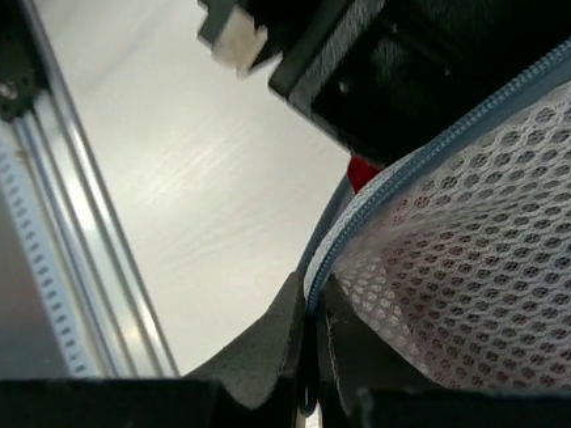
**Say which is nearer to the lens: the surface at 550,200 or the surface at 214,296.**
Pretty sure it's the surface at 550,200.

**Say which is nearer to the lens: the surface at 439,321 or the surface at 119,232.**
Pretty sure it's the surface at 439,321.

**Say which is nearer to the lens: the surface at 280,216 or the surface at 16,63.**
Pretty sure it's the surface at 280,216.

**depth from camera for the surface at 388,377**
Its depth is about 3 inches.

